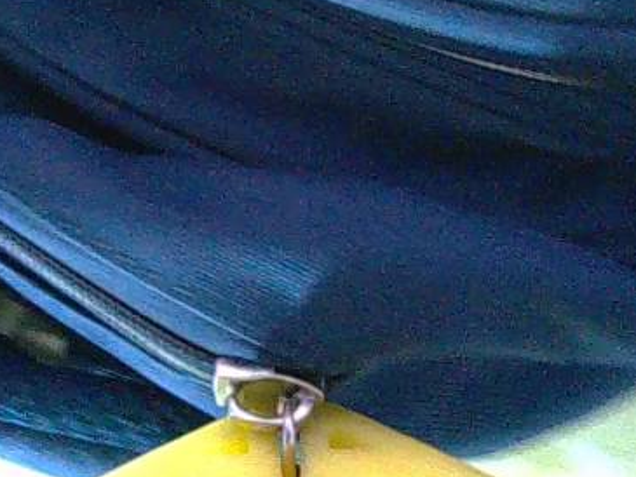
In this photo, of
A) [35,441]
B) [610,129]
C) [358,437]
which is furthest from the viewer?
[35,441]

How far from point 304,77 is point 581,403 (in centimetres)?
8.2

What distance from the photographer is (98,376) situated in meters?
0.14

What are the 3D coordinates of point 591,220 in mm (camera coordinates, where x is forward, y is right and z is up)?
(120, 47, 3)

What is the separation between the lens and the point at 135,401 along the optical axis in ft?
0.44

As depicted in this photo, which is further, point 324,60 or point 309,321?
point 324,60

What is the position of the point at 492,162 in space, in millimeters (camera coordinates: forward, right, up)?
(118, 30, 13)

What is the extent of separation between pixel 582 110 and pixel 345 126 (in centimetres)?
3.9

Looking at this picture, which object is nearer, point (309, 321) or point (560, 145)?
point (309, 321)

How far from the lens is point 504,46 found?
0.345ft

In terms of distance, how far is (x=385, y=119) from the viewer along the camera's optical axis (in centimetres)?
11.7

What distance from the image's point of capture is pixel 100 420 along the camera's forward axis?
0.431 ft

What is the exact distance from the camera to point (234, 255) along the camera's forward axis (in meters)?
0.09

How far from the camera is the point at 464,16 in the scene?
0.11 m

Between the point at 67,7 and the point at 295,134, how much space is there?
0.05m

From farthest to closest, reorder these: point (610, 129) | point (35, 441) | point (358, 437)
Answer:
point (35, 441)
point (610, 129)
point (358, 437)

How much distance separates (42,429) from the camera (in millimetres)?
132

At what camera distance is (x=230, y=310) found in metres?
0.09

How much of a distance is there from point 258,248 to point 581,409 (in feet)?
0.27

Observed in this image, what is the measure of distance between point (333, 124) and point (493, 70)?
2.9cm

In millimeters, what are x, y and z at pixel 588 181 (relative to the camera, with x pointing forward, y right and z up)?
(118, 46, 10)

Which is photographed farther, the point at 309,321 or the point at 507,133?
the point at 507,133

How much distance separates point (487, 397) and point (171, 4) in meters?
0.09
